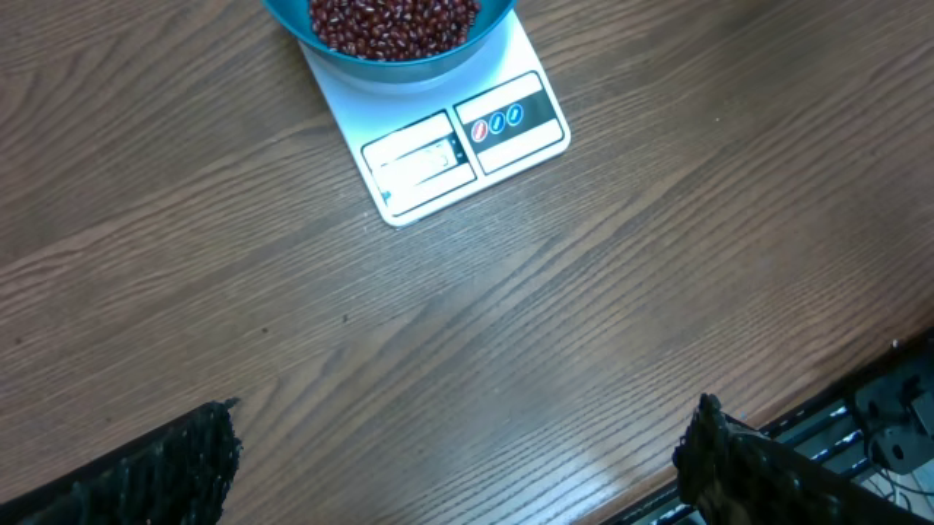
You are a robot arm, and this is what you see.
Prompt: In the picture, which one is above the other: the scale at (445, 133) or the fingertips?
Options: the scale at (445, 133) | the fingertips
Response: the scale at (445, 133)

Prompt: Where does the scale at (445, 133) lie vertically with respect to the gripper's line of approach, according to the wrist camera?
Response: 0.006 m up

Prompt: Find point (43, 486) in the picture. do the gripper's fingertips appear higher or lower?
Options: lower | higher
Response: higher

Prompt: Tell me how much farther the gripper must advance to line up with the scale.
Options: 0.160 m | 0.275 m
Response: 0.275 m

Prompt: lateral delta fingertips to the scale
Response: 0.016 m left

